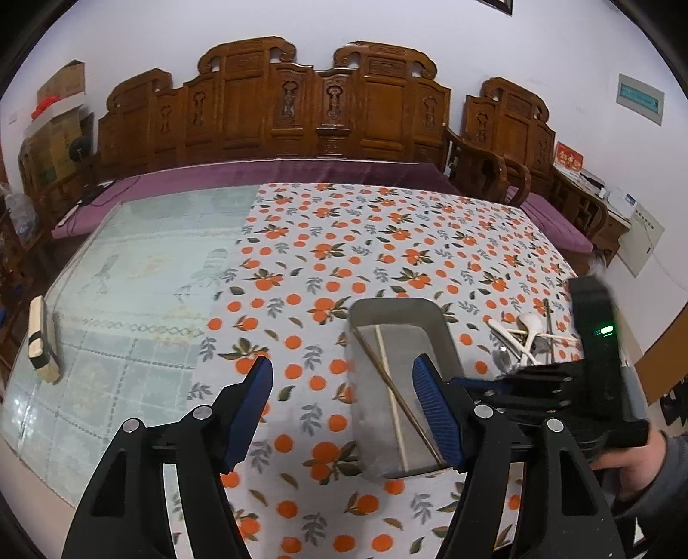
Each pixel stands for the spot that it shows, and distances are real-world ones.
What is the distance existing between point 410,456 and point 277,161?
4.033ft

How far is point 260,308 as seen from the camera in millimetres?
367

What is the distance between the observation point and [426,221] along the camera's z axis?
58.0cm

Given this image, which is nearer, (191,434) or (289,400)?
(191,434)

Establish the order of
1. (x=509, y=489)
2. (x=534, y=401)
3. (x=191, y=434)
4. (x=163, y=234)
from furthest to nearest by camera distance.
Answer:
1. (x=163, y=234)
2. (x=509, y=489)
3. (x=534, y=401)
4. (x=191, y=434)

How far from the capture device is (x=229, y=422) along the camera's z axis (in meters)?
0.075

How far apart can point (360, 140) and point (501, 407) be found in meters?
1.298

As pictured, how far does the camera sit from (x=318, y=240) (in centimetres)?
49.1

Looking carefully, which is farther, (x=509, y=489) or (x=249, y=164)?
(x=249, y=164)

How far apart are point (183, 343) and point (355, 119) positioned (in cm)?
123.1

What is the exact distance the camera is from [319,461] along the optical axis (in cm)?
23.2

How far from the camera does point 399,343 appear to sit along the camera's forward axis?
341mm

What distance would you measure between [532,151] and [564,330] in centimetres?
140.7

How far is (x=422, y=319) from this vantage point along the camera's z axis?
35.0 cm

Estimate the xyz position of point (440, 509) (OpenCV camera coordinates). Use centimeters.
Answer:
(10.3, 22.8, 19.4)

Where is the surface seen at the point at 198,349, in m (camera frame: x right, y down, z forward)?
(-0.197, 0.077, 0.314)

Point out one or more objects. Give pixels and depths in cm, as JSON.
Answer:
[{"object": "carved wooden bench", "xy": [275, 112], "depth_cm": 104.3}, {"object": "orange-print tablecloth", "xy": [327, 241], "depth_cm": 49.0}]

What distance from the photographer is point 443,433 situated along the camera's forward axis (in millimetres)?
81
